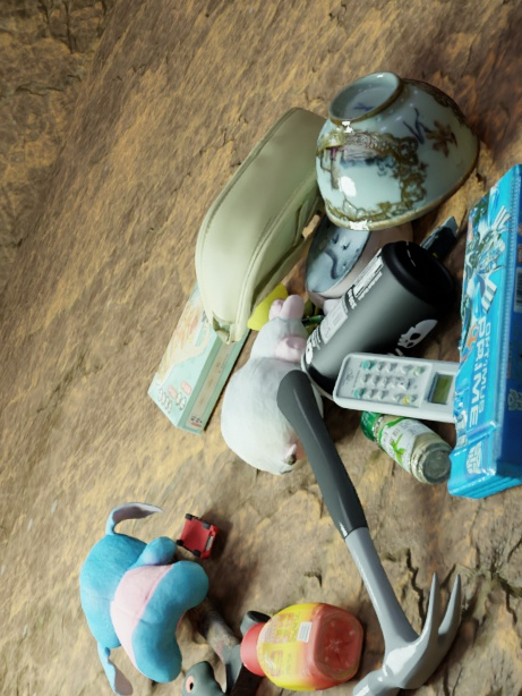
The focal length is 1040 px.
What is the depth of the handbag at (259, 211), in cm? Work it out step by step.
Edge pixels: (324, 119), (200, 301)
True span across the view ≈ 23.2 cm
Span in pixels = √((324 - 200)² + (301 - 119)²) = 220 px
Depth = focal length · true span / span in pixels = 1040 · 23.2 / 220 = 109.7 cm
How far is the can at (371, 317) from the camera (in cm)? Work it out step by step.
Edge pixels: (316, 383), (439, 260)
True span across the view ≈ 15.8 cm
Span in pixels = √((439 - 316)² + (383 - 260)²) = 174 px
Depth = focal length · true span / span in pixels = 1040 · 15.8 / 174 = 94.4 cm
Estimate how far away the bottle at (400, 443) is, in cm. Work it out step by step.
Edge pixels: (364, 412), (448, 478)
True span across the view ≈ 8.9 cm
Span in pixels = √((448 - 364)² + (478 - 412)²) = 107 px
Depth = focal length · true span / span in pixels = 1040 · 8.9 / 107 = 86.5 cm
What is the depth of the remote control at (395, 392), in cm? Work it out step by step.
Edge pixels: (336, 380), (453, 392)
True span across the view ≈ 9.9 cm
Span in pixels = √((453 - 336)² + (392 - 380)²) = 118 px
Depth = focal length · true span / span in pixels = 1040 · 9.9 / 118 = 87.3 cm
